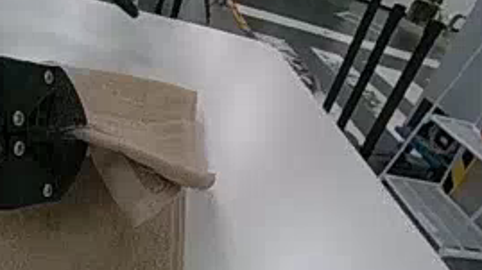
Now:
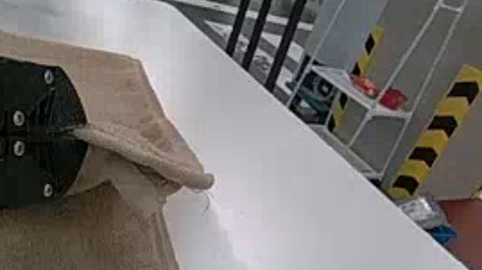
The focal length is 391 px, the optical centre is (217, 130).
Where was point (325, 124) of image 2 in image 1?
[440, 182]
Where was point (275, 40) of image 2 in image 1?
[390, 75]
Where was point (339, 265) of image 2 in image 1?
out of view
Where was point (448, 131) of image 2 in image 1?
out of view
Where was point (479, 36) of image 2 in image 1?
out of view
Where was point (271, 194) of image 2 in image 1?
out of view
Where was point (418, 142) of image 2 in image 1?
out of view
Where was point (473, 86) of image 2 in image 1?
out of view
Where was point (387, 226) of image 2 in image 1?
out of view
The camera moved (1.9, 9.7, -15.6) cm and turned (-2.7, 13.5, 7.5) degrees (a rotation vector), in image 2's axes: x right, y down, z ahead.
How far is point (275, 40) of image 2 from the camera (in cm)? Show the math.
Same point in image 1: (390, 75)
Lens distortion: small
With the camera's turn undone = (390, 75) rotated by (2.7, -13.5, -7.5) degrees = (281, 45)
Shift in x = 281 - 275 = 6 px, too small to triangulate
Depth by eye: about 482.4 cm
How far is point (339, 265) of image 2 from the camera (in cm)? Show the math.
Same point in image 1: out of view, so can't triangulate
Depth by eye: about 30.9 cm
